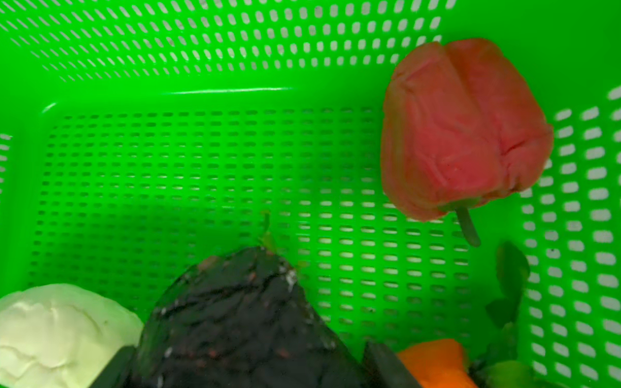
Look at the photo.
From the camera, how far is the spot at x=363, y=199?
20.9 cm
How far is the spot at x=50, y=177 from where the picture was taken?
22.4 cm
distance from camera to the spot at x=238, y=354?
7.2 cm
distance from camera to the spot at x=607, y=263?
14.8 cm
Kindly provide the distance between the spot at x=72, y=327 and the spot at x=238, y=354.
14.7 cm
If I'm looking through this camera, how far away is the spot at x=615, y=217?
14.5 cm
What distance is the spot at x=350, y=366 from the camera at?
7.9 cm
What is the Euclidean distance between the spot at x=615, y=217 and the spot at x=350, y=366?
12.1 cm
